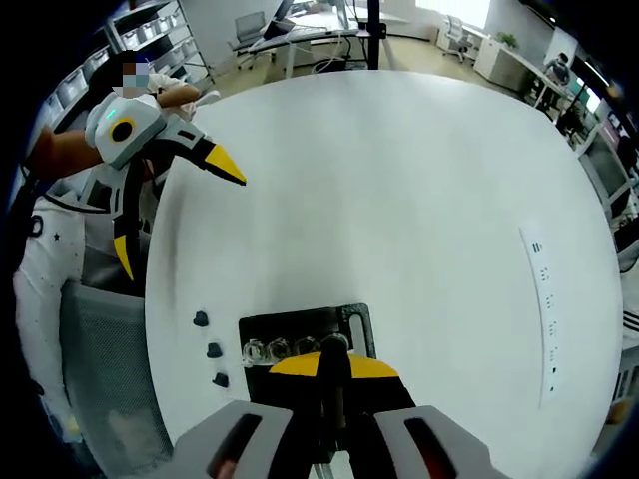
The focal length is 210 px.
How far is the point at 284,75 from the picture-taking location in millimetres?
1607

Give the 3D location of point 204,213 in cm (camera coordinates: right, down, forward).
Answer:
(-17.7, -5.7, 26.1)

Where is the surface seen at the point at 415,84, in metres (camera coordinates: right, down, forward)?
(0.198, -0.385, 0.337)

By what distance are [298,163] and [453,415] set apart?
1.242 feet

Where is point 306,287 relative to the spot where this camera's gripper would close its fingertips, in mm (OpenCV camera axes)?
(-27, -26, 92)

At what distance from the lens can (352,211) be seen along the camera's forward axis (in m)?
0.24

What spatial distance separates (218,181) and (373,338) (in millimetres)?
300

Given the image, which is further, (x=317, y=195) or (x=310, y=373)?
(x=317, y=195)

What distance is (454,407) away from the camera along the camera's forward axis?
0.521 feet

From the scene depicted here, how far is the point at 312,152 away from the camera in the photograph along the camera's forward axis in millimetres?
277

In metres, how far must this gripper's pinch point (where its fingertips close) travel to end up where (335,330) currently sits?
0.03

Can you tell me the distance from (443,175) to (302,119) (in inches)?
9.60

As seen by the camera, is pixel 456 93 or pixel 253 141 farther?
pixel 456 93

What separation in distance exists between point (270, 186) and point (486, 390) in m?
0.38

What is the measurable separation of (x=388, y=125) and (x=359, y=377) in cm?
34.4

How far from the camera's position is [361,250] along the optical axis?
22.5 cm

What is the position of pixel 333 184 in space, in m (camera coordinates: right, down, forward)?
(0.007, -0.087, 0.256)

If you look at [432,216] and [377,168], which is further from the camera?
[377,168]

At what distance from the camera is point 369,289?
0.21 metres

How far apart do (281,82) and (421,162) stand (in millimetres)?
383

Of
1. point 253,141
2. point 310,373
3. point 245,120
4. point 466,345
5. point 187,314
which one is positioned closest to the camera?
point 310,373

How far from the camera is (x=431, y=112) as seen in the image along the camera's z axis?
29.8cm

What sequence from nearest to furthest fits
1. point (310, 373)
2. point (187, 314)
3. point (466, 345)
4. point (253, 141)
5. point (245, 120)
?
point (310, 373) → point (466, 345) → point (187, 314) → point (253, 141) → point (245, 120)

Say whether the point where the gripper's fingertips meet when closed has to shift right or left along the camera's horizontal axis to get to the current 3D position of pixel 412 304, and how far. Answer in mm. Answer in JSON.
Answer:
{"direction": "right", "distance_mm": 83}

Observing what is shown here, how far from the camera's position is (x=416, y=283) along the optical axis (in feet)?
0.69

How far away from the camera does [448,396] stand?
0.17 m

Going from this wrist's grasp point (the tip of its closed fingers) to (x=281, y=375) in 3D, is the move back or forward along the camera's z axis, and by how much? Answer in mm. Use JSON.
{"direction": "back", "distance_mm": 47}
